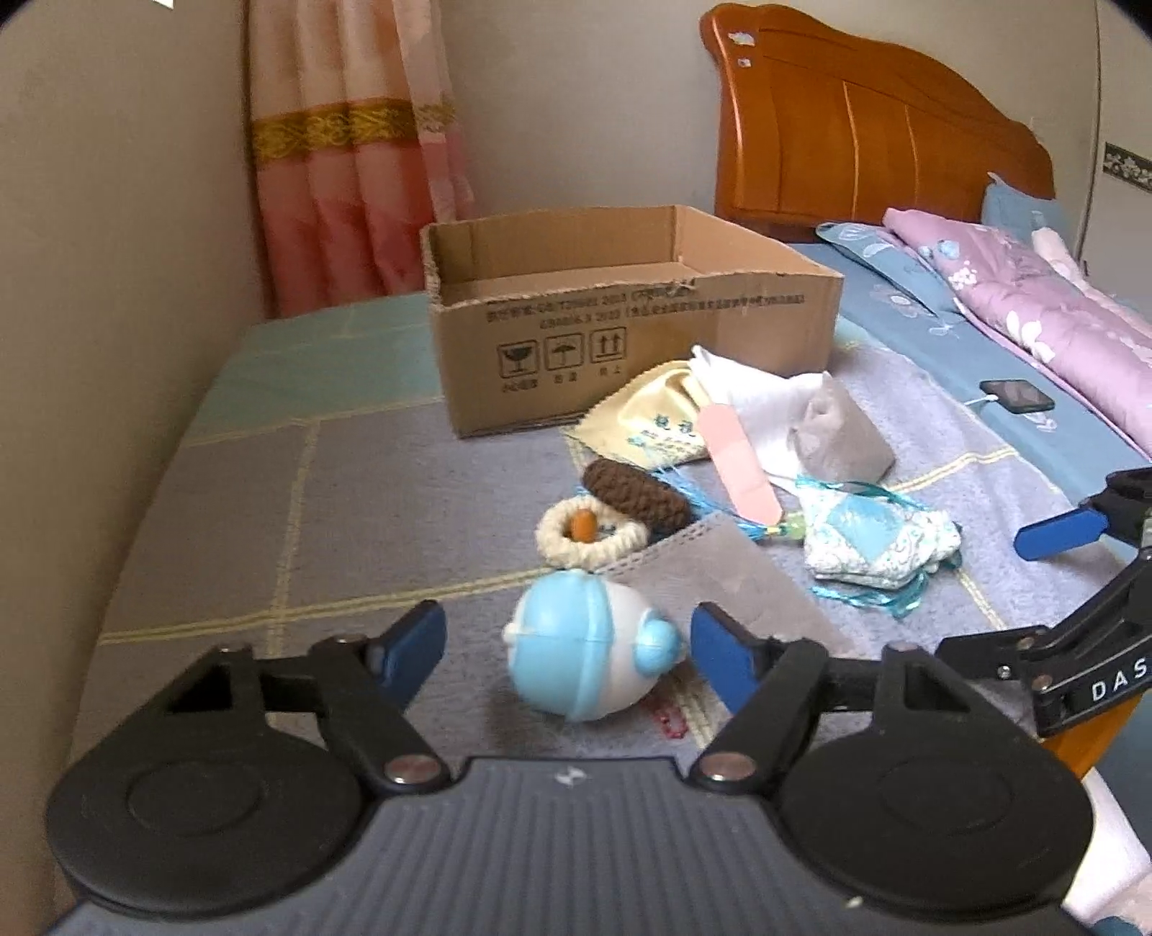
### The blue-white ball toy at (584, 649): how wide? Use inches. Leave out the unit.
1.8

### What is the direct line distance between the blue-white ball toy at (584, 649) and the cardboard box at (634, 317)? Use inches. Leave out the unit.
7.3

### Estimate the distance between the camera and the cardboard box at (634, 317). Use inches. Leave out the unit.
10.5

